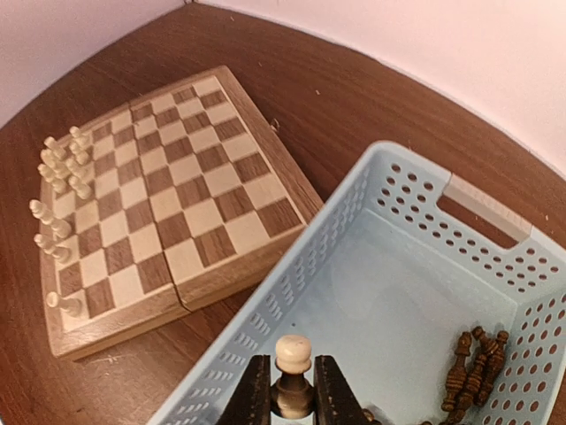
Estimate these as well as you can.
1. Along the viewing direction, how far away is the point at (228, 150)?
approximately 29.7 cm
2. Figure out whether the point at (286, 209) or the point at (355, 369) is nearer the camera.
the point at (355, 369)
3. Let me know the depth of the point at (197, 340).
approximately 22.7 cm
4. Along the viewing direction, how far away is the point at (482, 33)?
approximately 29.8 cm
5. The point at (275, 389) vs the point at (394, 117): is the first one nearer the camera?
yes
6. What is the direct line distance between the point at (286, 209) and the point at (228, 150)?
approximately 9.2 cm
